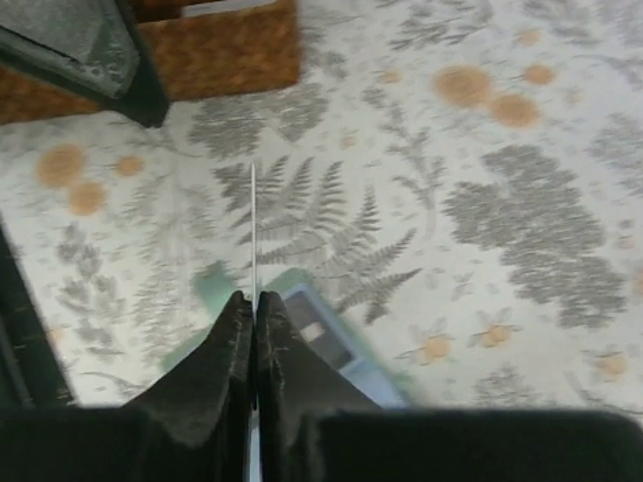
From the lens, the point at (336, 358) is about thirteen inches away.
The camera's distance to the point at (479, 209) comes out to fifteen inches.
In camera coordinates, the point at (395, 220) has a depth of fifteen inches.
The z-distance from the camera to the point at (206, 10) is nineteen inches.
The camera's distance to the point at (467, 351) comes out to fourteen inches.
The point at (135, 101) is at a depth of seven inches.
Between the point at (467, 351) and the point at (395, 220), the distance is four inches.
